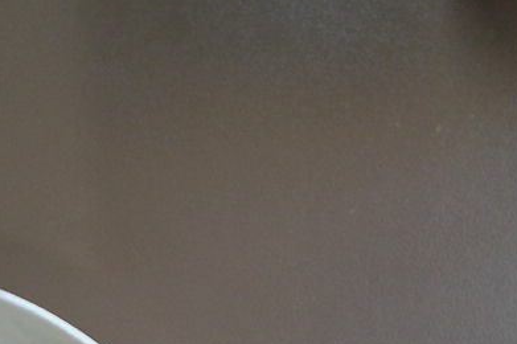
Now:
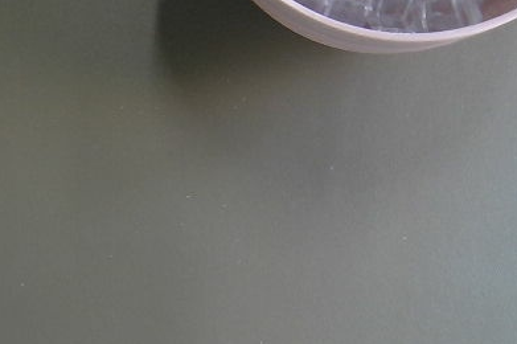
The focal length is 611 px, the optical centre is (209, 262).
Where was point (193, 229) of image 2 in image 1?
out of view
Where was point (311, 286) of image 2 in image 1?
out of view
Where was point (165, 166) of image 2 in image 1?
[505, 241]
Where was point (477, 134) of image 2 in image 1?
out of view
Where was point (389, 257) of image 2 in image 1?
out of view
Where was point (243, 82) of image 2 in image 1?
out of view
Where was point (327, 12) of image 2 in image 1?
out of view
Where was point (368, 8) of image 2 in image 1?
out of view
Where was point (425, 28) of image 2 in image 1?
out of view
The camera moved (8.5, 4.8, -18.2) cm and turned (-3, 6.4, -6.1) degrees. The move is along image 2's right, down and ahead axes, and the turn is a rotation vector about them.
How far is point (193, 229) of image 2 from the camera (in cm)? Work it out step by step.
In image 1: out of view, so can't triangulate
Depth by eye ≈ 35.0 cm
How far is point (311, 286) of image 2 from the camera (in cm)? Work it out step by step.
In image 1: out of view, so can't triangulate
Depth by eye ≈ 35.1 cm
